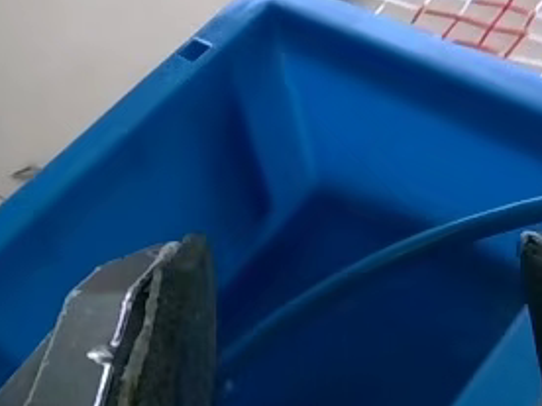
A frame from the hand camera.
From the viewpoint of this photo, the spot at pixel [218, 171] is 8.4 inches away.
Between the spot at pixel [181, 354] and the spot at pixel [434, 42], the nearer to the camera turns out to be the spot at pixel [181, 354].
The range from the camera to the spot at pixel [464, 124] is 7.5 inches.
The distance from the camera to the spot at pixel [46, 267] comes out to 7.2 inches.
Between the spot at pixel [218, 171] and the spot at pixel [434, 42], the distance is 2.7 inches.
From the lens, the spot at pixel [207, 95] is about 7.9 inches away.
Relative to the camera, the spot at pixel [309, 104] sits at a depth of 8.8 inches.
